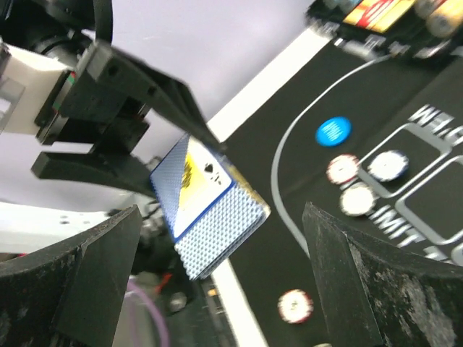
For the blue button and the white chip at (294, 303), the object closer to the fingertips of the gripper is the white chip.
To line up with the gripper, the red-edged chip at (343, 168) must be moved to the left in this image.
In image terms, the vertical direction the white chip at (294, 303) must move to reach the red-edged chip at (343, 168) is up.
